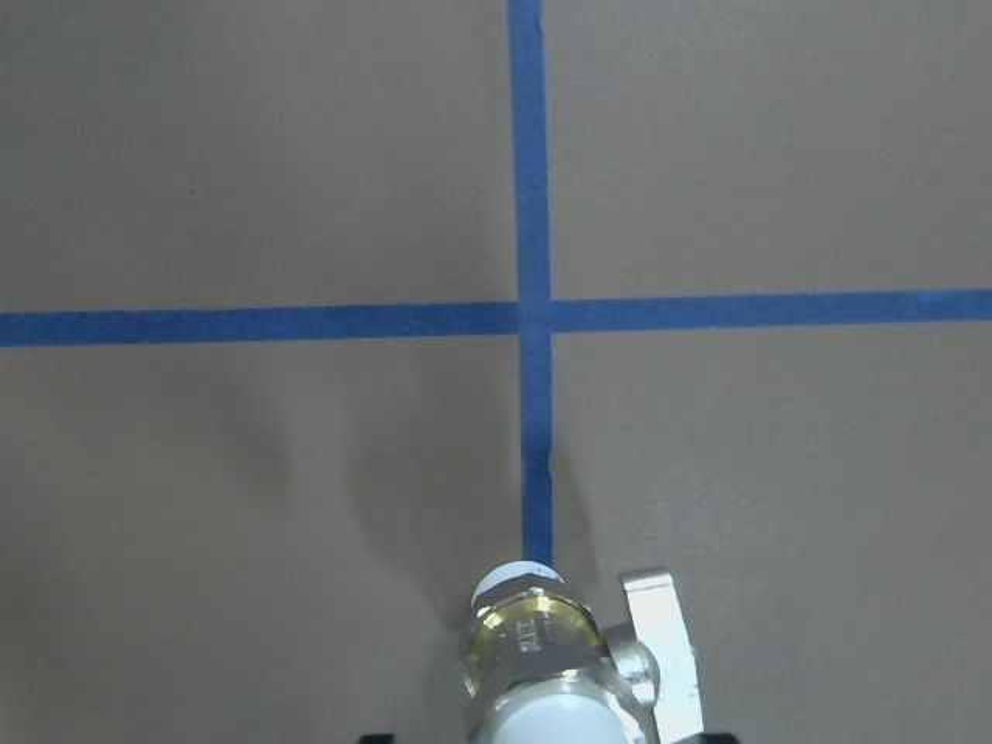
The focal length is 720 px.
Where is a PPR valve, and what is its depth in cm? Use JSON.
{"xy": [552, 678], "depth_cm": 16.1}
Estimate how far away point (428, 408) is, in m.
0.22
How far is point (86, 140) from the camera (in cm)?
20.5
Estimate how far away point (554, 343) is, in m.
0.22
